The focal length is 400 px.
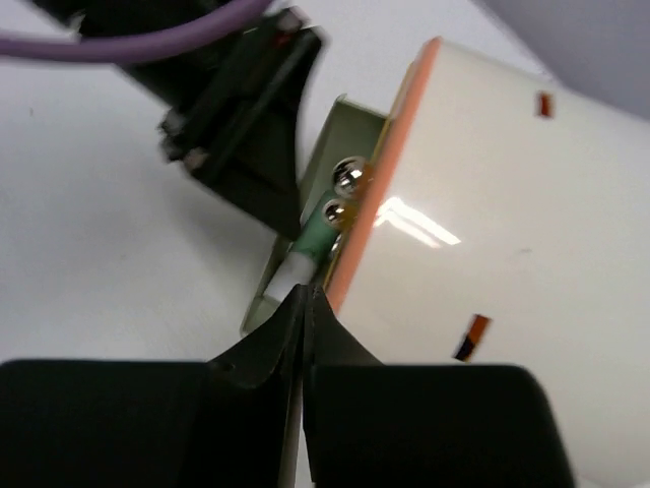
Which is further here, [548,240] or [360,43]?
[360,43]

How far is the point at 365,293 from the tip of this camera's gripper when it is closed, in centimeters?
2.9

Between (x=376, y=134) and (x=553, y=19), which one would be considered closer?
(x=376, y=134)

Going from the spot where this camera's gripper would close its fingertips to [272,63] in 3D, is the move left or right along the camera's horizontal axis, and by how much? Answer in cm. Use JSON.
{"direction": "left", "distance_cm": 2.0}

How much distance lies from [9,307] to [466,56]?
46.5cm

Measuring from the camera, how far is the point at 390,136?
17.4cm

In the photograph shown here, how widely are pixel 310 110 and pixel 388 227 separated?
0.319 meters

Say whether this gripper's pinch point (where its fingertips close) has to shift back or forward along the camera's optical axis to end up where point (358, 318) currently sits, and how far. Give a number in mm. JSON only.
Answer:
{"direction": "forward", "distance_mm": 21}

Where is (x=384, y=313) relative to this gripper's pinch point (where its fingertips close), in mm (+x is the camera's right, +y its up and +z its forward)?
(31, -10, 19)

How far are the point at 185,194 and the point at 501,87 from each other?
33.3cm

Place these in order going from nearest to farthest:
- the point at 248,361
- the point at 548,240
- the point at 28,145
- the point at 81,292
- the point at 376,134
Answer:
the point at 248,361
the point at 548,240
the point at 376,134
the point at 81,292
the point at 28,145

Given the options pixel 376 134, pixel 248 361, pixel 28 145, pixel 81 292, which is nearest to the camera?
pixel 248 361

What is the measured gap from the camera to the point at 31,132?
43.2 centimetres

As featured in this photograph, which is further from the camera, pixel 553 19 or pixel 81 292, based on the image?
pixel 553 19

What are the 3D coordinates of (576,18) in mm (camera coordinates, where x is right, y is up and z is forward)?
(262, 241, 410)

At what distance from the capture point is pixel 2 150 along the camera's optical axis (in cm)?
42.7

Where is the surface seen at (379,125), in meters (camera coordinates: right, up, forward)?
(0.046, 0.107, 0.341)

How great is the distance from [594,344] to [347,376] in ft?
0.563

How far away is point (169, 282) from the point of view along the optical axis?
0.405 metres

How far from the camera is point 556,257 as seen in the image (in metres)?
0.162

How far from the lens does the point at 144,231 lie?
41.4 cm

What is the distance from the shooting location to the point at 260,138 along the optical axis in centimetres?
20.4

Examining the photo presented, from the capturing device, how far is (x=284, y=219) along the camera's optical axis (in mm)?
236

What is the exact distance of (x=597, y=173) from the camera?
0.564 ft

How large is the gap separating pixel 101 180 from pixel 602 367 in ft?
1.502

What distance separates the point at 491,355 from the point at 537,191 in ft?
0.235

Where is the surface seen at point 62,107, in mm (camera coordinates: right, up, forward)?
(-293, 159, 438)
